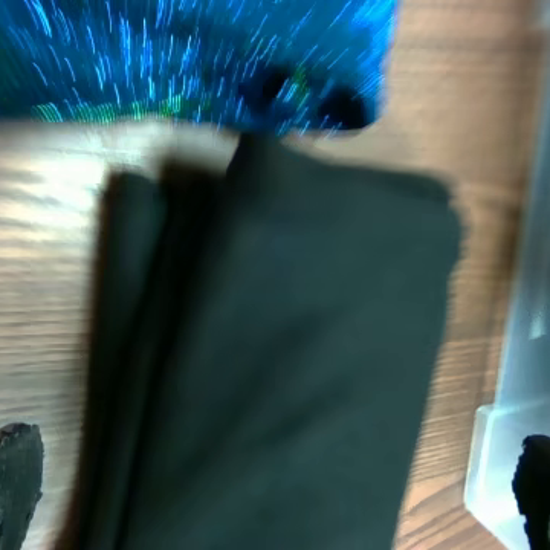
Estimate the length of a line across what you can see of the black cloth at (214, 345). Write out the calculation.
Physical size ≈ 12.6 cm
Endpoints: (94, 336), (434, 364)
Apparent size = √((434 − 94)² + (364 − 336)²) = 341 px
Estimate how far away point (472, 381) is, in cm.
27.3
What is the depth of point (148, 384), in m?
0.152
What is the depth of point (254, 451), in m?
0.159
